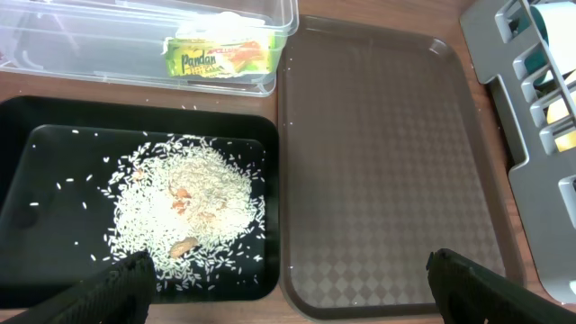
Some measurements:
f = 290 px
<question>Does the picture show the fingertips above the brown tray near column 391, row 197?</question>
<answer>No</answer>
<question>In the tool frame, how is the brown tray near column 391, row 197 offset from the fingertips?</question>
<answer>Right by 12.5 centimetres; down by 12.7 centimetres; forward by 23.7 centimetres</answer>
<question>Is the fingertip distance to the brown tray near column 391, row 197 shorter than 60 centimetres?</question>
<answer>Yes</answer>
